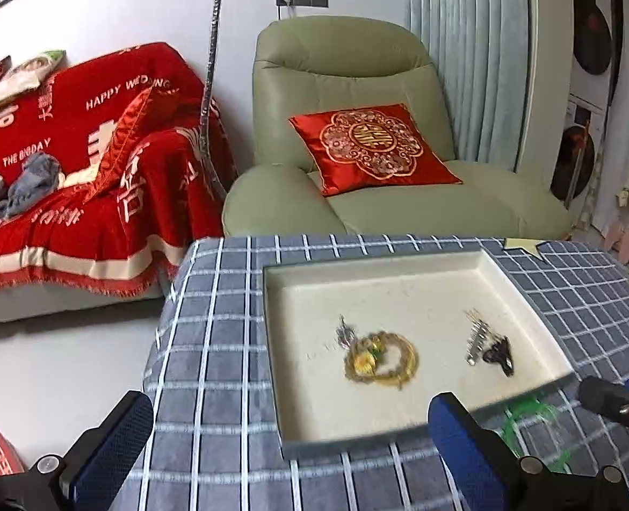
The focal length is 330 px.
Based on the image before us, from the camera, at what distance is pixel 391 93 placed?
1137mm

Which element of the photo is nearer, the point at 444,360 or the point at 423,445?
the point at 423,445

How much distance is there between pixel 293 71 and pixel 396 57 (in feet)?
1.374

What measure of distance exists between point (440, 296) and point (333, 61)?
1062 mm

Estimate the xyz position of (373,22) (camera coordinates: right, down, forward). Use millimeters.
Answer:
(252, -958, 1094)

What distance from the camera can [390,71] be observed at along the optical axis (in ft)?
3.752

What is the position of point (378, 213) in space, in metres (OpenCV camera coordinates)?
(0.150, -0.099, 0.761)

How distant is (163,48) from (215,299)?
138.0cm

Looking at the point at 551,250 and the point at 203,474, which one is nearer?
the point at 203,474

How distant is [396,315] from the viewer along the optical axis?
34.0 cm

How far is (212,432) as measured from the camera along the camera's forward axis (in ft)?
0.751

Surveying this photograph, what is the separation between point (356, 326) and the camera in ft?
1.067

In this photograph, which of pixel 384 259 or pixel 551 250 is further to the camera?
pixel 551 250

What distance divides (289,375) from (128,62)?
4.793ft

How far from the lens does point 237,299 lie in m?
0.361

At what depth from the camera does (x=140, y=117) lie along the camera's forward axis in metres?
0.786

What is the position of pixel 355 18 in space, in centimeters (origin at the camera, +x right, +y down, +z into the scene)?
(18.3, -96.6, 108.6)

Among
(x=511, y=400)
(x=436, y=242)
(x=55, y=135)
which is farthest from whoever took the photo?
(x=55, y=135)

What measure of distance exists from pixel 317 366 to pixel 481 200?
0.742m

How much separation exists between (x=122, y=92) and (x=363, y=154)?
1.037 metres

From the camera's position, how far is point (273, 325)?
0.326m

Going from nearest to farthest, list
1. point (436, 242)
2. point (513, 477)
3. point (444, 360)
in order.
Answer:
1. point (513, 477)
2. point (444, 360)
3. point (436, 242)

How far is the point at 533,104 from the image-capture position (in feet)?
3.205
